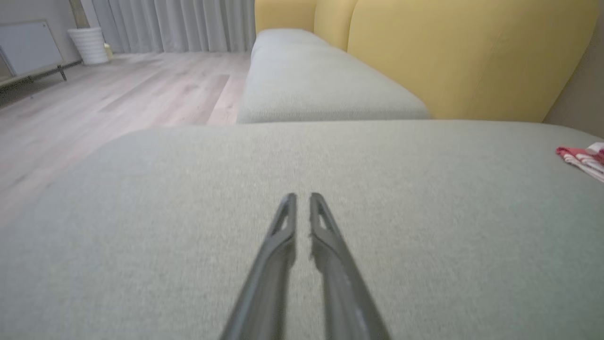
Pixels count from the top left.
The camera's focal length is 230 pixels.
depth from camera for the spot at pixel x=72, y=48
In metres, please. 2.372
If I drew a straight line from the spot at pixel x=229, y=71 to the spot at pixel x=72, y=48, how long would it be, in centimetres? 182.6
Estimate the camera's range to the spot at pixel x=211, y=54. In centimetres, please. 310.1
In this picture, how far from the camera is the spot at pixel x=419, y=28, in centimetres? 76.2
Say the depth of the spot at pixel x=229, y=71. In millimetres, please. 2306
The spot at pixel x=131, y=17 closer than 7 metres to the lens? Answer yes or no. Yes
